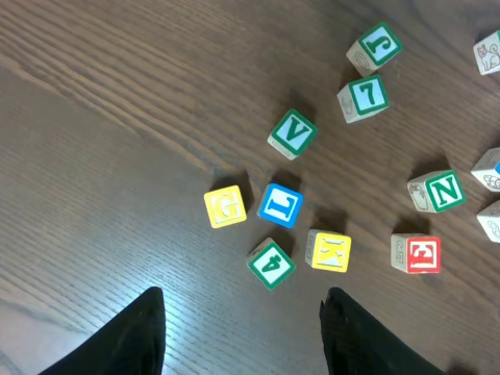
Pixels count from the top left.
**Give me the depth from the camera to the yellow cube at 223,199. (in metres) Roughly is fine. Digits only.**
0.28

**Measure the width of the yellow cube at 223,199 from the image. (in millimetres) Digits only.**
30

